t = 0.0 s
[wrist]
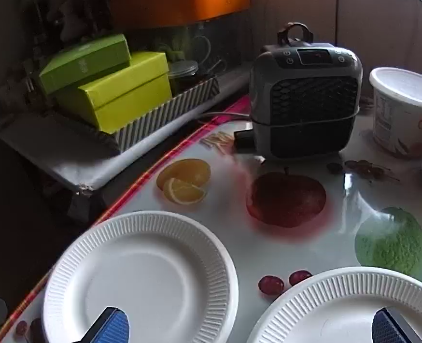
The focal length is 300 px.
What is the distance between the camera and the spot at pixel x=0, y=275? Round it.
Approximately 34 inches
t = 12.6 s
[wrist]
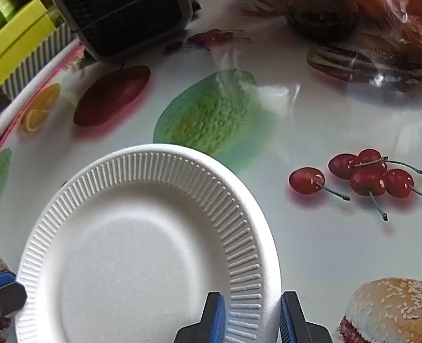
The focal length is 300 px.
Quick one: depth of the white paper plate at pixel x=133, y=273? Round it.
Approximately 6 inches
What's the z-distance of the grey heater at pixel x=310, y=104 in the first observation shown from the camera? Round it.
Approximately 11 inches
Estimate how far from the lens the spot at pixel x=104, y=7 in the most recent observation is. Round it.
Approximately 9 inches
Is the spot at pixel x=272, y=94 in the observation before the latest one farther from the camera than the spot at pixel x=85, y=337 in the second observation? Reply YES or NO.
YES
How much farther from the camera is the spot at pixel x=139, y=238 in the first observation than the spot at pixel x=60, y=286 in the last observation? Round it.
4 inches
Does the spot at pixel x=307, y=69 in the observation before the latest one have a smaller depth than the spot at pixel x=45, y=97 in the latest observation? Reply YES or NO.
YES
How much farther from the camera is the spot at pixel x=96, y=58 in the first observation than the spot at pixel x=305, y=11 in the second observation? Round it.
8 inches
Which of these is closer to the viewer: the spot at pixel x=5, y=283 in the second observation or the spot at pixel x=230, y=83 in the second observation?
The spot at pixel x=5, y=283 in the second observation
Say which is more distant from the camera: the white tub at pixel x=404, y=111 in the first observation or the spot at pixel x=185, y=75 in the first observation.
The spot at pixel x=185, y=75 in the first observation
